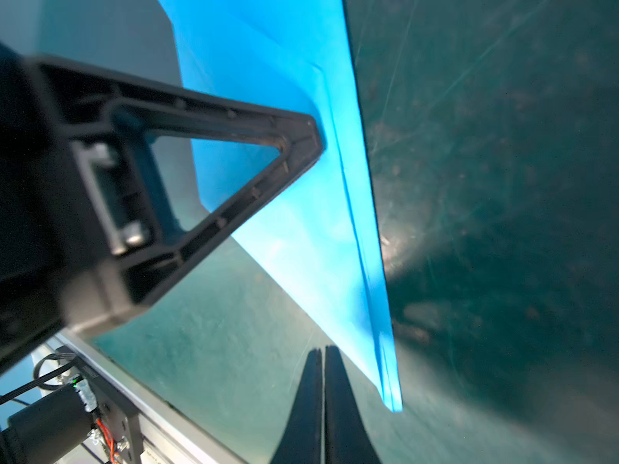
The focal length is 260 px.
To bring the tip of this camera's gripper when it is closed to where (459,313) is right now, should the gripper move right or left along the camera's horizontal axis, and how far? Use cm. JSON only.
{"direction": "right", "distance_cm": 5.1}

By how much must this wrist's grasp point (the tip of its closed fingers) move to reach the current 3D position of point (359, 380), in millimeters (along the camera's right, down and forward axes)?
(21, 18, 23)

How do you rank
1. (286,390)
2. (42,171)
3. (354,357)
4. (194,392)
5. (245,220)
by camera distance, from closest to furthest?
(42,171)
(245,220)
(354,357)
(286,390)
(194,392)

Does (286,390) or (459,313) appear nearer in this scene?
(459,313)

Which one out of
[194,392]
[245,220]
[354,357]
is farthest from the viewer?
[194,392]

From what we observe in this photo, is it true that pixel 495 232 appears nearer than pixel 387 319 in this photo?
Yes

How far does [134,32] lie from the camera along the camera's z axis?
15.3 cm

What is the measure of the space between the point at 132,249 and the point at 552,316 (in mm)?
120

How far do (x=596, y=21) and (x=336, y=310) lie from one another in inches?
4.58

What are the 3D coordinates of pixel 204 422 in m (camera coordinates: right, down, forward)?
(-0.079, 0.134, 0.208)

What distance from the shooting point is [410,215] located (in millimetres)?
93

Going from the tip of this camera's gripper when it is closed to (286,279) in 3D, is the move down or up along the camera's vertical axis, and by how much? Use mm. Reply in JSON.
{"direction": "up", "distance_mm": 23}

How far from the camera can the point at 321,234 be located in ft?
0.372

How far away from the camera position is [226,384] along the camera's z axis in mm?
179

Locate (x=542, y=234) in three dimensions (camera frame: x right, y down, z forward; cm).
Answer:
(6.8, 0.1, 7.4)

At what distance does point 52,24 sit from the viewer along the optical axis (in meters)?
0.208

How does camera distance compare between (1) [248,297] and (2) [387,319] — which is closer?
(2) [387,319]

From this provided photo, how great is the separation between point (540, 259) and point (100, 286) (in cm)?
11.9

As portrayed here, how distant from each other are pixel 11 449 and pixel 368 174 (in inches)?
15.47

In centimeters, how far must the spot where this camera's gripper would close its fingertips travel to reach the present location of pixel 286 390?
6.4

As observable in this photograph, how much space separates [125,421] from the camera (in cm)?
27.0

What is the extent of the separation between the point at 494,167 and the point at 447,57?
0.035 meters

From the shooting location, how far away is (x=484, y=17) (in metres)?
0.069

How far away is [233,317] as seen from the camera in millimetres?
161

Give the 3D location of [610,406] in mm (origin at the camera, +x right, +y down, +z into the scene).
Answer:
(86, 47, 75)

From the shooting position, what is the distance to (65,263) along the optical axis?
0.209ft

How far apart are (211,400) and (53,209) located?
177 millimetres
